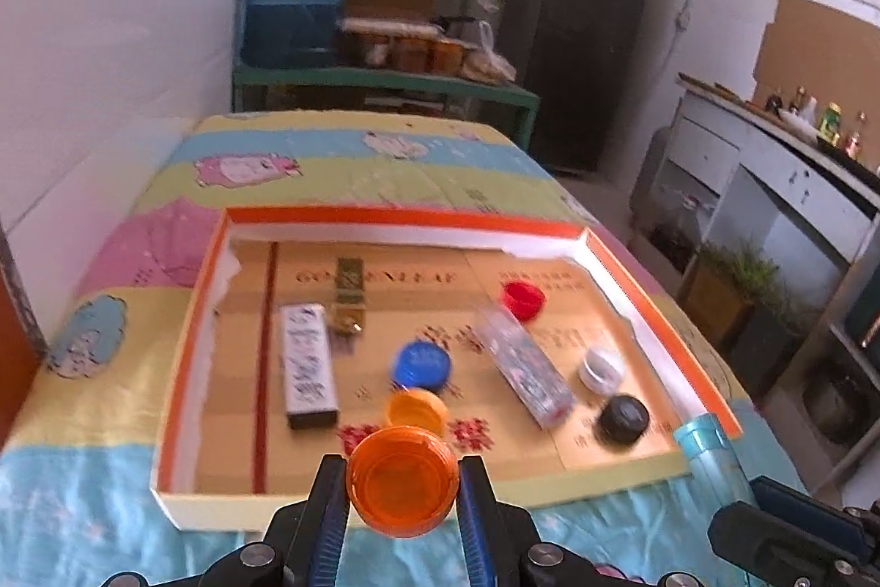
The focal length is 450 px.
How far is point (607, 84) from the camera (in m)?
1.881
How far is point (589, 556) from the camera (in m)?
0.180
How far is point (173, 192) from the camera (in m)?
0.382
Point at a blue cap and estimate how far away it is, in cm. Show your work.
Location: (420, 366)
Opposite edges: (395, 361), (450, 369)
Apparent size = sqrt((450 - 395)^2 + (369 - 361)^2) = 56 px
Physical size: about 2.9 cm
Distance = focal length * physical size / apparent size = 450 * 2.9 / 56 = 23.3 cm
